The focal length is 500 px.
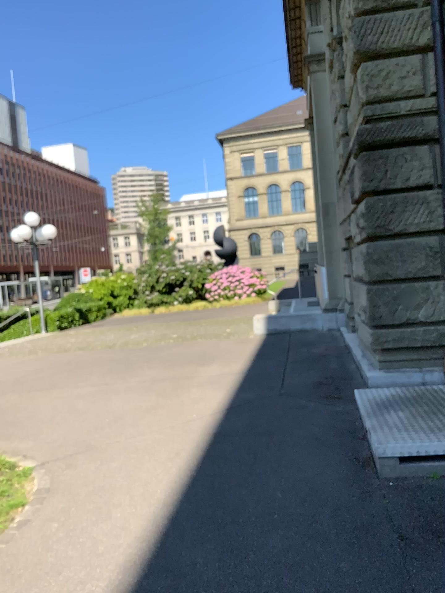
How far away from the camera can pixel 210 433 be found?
15.1 feet

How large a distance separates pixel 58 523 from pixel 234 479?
4.00 feet

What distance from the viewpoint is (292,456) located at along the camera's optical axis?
12.8 feet

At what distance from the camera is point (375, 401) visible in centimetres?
427

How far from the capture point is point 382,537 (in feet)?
8.95

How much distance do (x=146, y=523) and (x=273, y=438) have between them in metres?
1.53

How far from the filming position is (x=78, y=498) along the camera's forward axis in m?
3.56

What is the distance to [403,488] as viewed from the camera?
325 cm

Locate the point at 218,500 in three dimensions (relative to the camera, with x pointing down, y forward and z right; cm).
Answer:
(141, 334, -2)

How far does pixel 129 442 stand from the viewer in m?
4.52

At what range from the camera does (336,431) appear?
4320 millimetres

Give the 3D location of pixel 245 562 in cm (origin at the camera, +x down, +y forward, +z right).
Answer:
(144, 264, 13)

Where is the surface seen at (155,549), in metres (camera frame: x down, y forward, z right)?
(1.48, 2.86, -0.38)

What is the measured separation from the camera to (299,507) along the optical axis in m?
3.14
